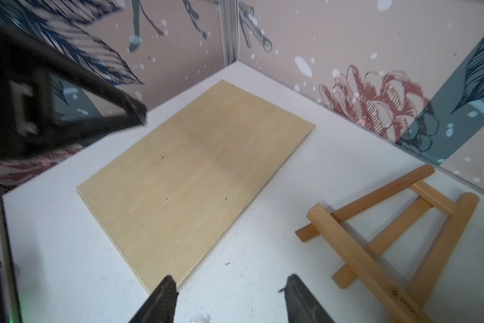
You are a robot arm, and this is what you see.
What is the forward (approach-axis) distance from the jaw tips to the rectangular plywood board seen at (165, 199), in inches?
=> 10.0 inches
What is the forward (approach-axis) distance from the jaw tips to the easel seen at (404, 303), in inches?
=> 3.4 inches
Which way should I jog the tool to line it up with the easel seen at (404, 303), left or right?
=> right
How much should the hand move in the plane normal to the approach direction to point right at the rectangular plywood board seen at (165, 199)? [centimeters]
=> left 12.8 centimeters, down 12.4 centimeters
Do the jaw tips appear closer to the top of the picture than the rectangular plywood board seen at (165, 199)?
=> no
